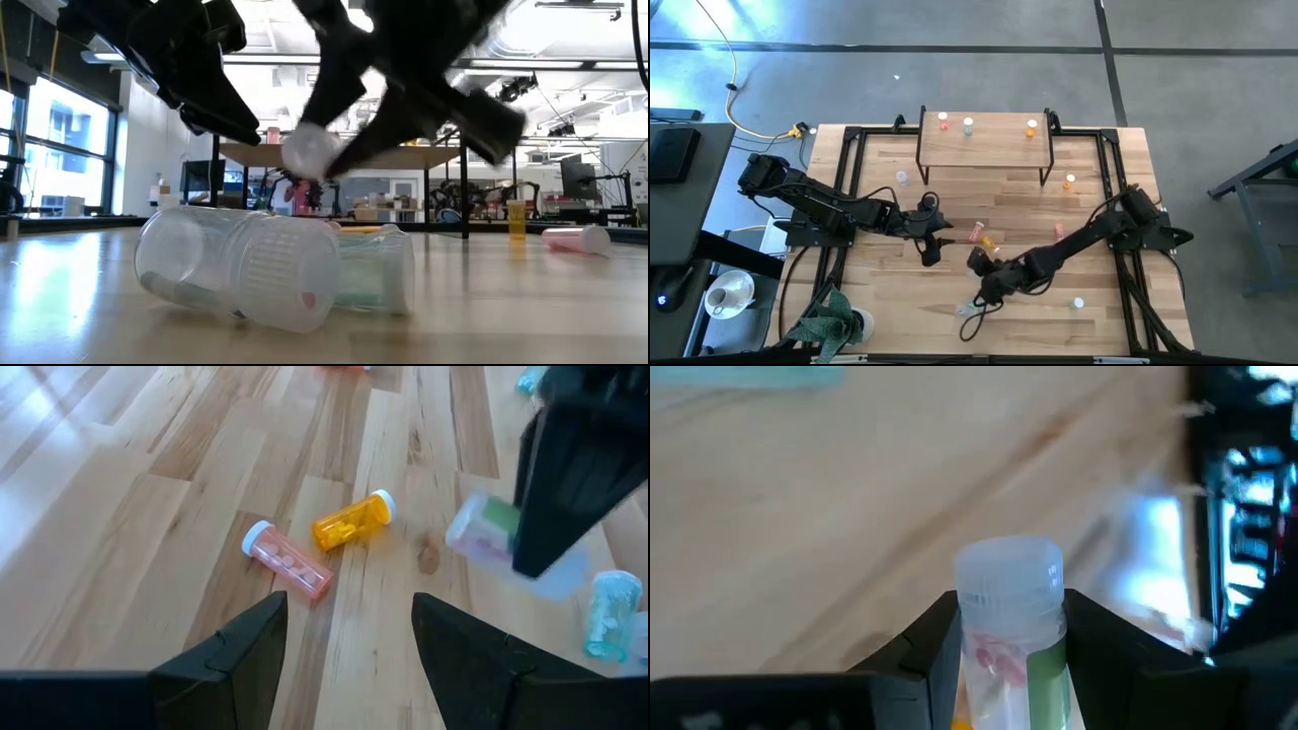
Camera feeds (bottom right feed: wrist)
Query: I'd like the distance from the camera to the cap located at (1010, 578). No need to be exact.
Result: Around 3 inches.
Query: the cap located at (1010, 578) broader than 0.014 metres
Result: Yes.
